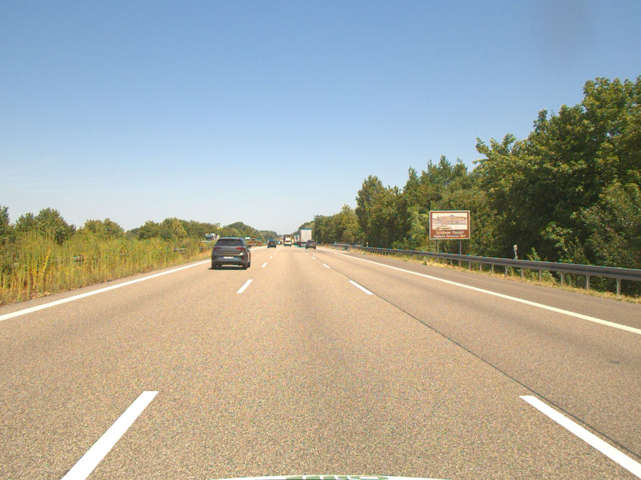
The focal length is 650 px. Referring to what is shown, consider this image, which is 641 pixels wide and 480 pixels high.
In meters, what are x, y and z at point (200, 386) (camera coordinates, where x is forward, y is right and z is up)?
(6.64, -1.24, -1.44)

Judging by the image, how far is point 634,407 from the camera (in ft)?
20.1

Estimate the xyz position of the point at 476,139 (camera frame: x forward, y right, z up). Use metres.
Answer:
(41.84, 10.05, 6.16)

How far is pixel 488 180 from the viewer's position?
140 ft

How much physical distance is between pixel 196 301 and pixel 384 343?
726cm

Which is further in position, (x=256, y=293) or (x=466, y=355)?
(x=256, y=293)

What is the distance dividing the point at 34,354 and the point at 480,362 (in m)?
5.72

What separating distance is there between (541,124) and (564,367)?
30826 millimetres

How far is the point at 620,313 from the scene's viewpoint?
14.2 m

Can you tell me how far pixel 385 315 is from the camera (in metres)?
13.2

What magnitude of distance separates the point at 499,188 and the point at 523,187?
379cm

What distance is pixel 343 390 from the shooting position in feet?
21.6

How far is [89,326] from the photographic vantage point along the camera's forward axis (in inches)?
435

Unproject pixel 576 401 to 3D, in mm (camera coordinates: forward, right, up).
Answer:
(6275, 2455, -1474)

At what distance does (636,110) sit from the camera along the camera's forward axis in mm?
21530

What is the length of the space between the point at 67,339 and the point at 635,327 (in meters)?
9.76

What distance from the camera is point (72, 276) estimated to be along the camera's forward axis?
770 inches

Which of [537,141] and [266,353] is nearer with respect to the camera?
[266,353]

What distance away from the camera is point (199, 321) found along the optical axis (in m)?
11.8

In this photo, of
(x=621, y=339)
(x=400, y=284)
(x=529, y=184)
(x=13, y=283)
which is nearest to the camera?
(x=621, y=339)

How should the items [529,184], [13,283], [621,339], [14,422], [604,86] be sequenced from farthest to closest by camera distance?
1. [529,184]
2. [604,86]
3. [13,283]
4. [621,339]
5. [14,422]

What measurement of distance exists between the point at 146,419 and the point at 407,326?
678 centimetres

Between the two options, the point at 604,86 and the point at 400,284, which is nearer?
the point at 400,284
